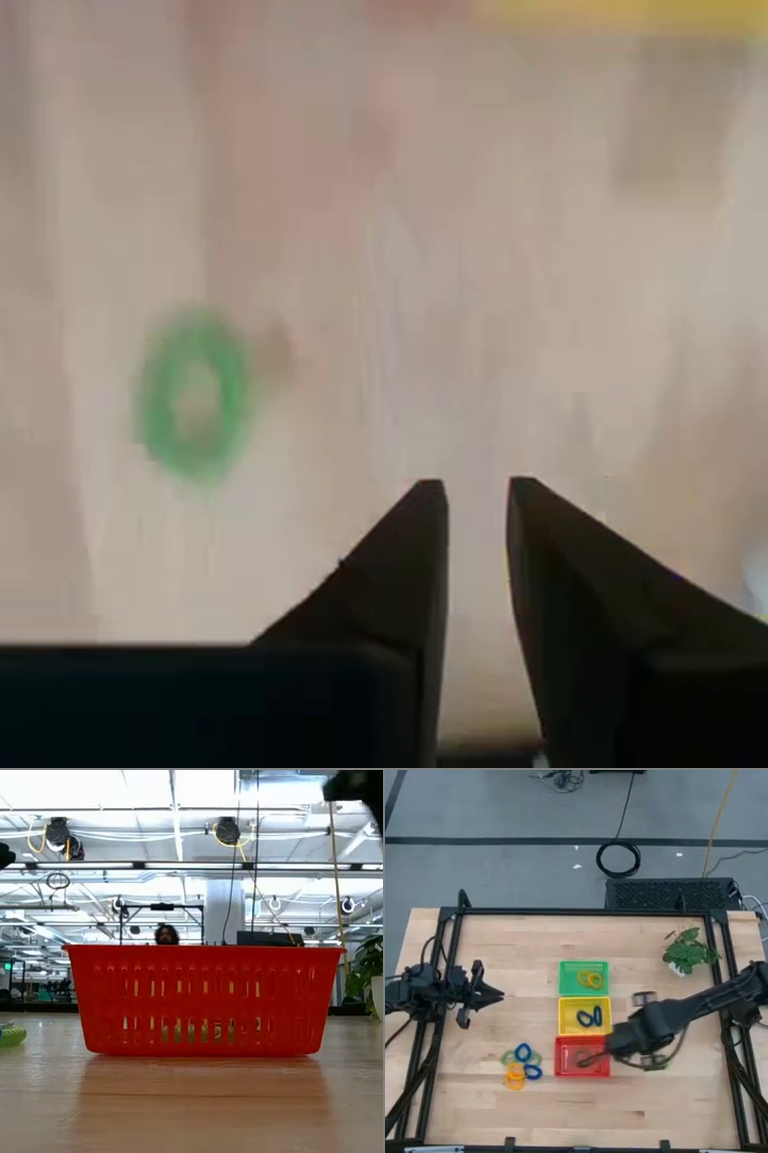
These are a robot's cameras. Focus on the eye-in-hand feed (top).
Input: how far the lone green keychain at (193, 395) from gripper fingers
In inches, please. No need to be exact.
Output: 6
